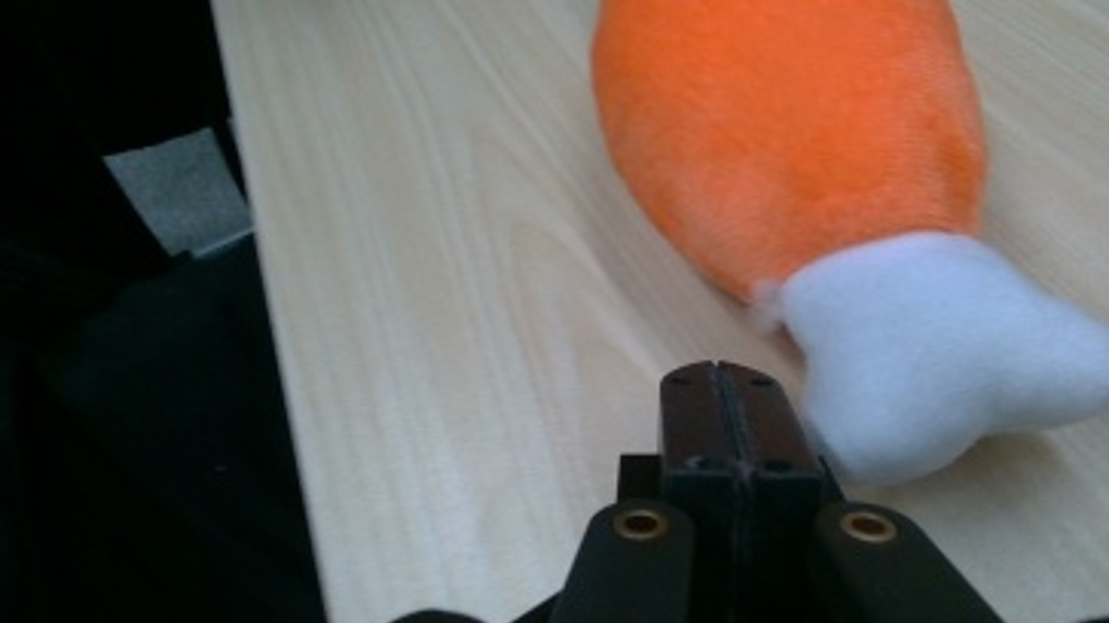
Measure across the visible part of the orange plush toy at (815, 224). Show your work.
Physical size ≈ 5.3 cm
Edges: (712, 278), (981, 139)
Size in the image = √((981 - 712)² + (278 - 139)²) = 303 px
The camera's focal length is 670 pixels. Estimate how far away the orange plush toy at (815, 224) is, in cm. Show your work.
Distance = focal length × physical size / size in the image = 670 × 5.3 / 303 = 11.7 cm
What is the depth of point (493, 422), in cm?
14.6
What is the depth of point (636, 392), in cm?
14.3
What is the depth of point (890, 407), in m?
0.097
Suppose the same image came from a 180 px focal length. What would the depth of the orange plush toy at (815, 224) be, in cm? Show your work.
Distance = focal length × physical size / size in the image = 180 × 5.3 / 303 = 3.1 cm
